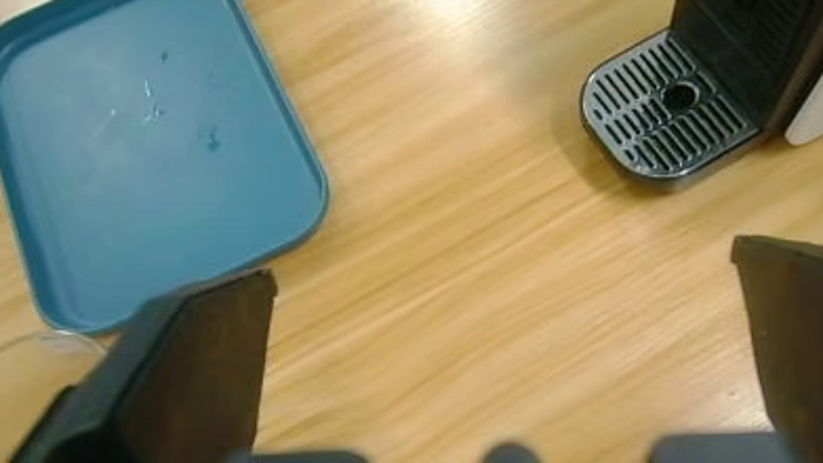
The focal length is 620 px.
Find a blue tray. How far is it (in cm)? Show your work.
Pixel: (156, 163)
Opposite edges: (7, 198), (273, 78)
Apparent size = sqrt((273 - 7)^2 + (198 - 78)^2) = 292 px
Actual size ≈ 16.8 cm
Depth = focal length * actual size / apparent size = 620 * 16.8 / 292 = 35.7 cm
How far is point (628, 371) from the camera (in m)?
0.319
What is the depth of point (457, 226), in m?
0.350
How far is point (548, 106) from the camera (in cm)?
37.1
